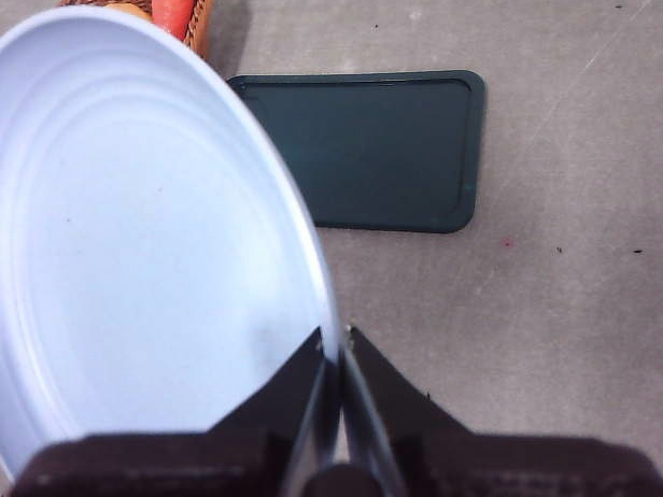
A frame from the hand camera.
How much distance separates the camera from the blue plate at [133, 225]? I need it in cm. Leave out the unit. 17.6
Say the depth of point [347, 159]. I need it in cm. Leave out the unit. 43.3
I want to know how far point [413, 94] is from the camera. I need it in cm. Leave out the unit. 44.5
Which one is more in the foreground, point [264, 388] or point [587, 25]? point [264, 388]
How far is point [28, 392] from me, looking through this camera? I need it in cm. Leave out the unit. 20.3
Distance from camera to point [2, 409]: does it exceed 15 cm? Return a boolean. True
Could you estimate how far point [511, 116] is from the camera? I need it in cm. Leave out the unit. 41.6
